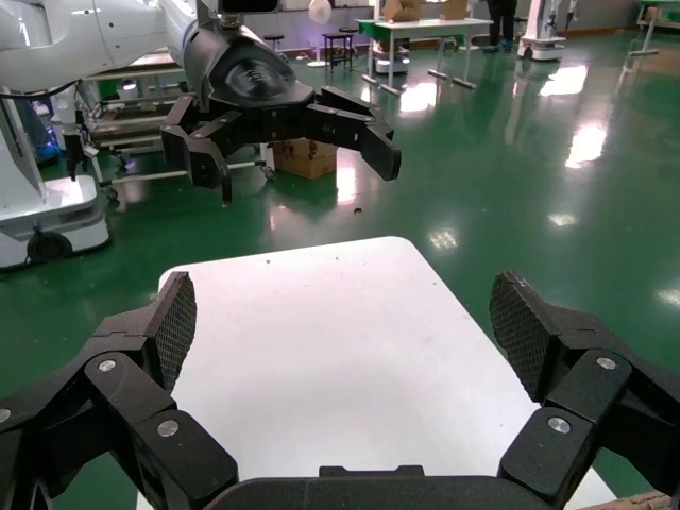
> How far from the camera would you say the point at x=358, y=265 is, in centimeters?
97.6 centimeters or so.
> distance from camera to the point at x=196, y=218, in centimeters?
250.8 centimeters.
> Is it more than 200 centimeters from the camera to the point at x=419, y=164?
Yes
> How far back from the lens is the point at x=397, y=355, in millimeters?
It's 760 millimeters away.
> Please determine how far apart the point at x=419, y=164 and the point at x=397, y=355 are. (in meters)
Just about 2.463 meters.
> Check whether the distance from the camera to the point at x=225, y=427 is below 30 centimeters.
No
